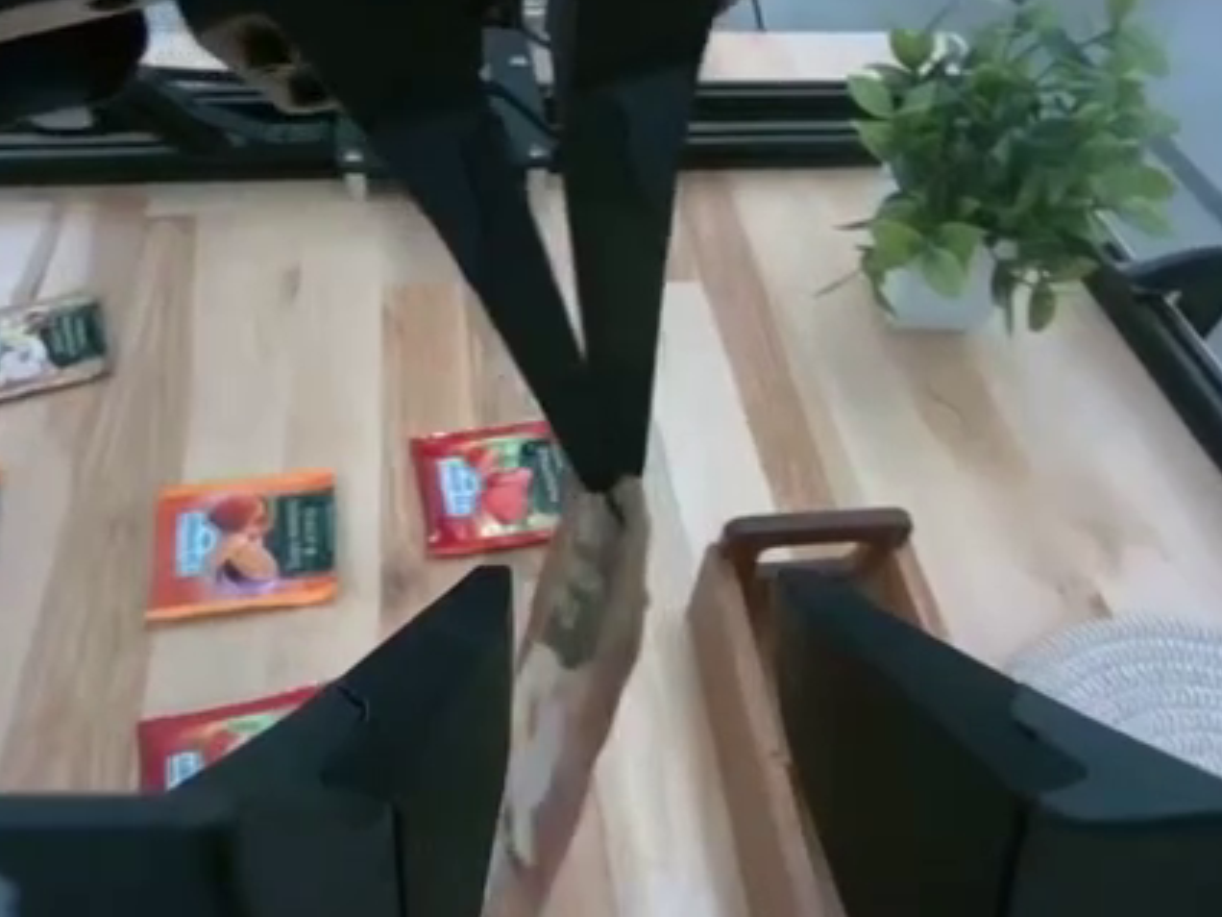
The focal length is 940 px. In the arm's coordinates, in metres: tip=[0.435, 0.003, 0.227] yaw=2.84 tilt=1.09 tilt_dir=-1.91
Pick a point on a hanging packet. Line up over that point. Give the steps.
Hanging packet: at (574, 647)
Going straight down, the gripper lands at: (618, 689)
Error right in the picture ≈ -0.007 m
Error up in the picture ≈ 0.005 m
Picture right, in the arm's axes = (cos(yaw), sin(yaw)) = (cos(2.84), sin(2.84)) = (-0.955, 0.297)
Picture up, in the arm's axes = (-sin(yaw), cos(yaw)) = (-0.297, -0.955)
Move = error right × picture right + error up × picture up = -0.007 × (-0.955, 0.297) + 0.005 × (-0.297, -0.955) = (0.005, -0.007) m
Target = tip + move = (0.435, 0.003) + (0.005, -0.007) = (0.440, -0.004) m
Distance to move = √(0.005² + (-0.007)²) = 0.009 m
Already lined up (within 0.02 m)? 0.009 < 0.02, so yes
